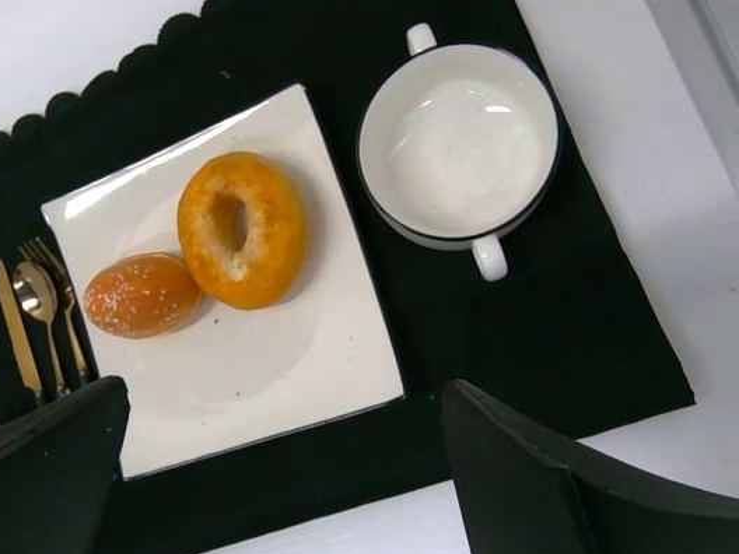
how far away is the white plate at 265,368 from the camera in this shot
In inches, please.

14.5

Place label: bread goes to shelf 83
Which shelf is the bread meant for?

Shelf 83

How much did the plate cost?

I can't tell the plate's price from the photo.

Tell me: the cup at 459,148 or the cutlery at 41,318, which is nearer the camera?

cup

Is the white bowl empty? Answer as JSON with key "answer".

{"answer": "yes"}

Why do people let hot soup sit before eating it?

They let it cool so it doesn't burn their mouth.

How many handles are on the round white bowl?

Two handles

